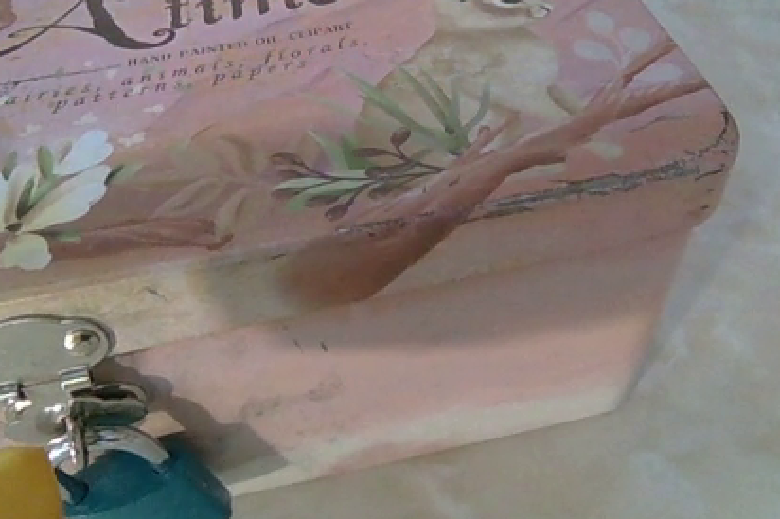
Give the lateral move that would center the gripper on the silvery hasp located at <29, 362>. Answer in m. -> 0.061 metres left.
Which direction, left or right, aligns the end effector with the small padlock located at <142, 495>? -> Left.
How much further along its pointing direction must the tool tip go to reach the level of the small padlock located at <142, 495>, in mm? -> 30 millimetres.
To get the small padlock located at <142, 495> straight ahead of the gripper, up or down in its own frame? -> Down.
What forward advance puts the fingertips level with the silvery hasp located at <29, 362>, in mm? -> 23 millimetres.
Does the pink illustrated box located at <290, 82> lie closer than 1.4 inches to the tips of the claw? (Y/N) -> N.
